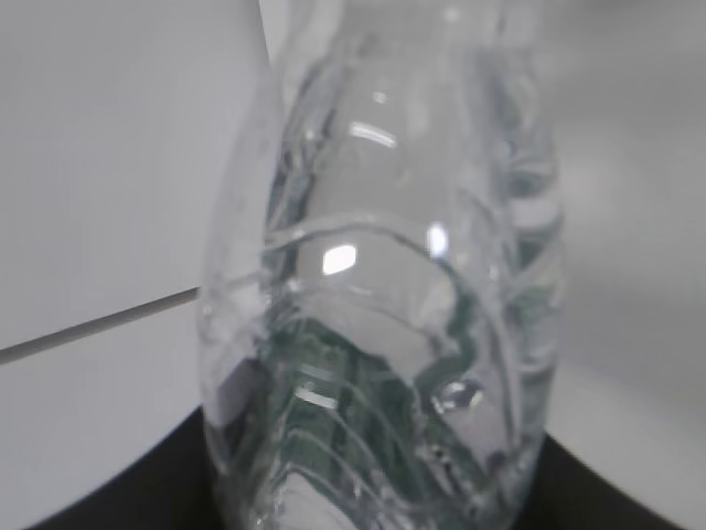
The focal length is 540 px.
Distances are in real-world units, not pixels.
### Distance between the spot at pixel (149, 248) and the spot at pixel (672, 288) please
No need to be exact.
0.28 meters

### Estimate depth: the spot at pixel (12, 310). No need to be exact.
0.30 meters

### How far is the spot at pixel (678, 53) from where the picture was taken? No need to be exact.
0.18 meters

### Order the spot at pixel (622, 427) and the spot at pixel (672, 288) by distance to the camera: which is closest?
the spot at pixel (672, 288)

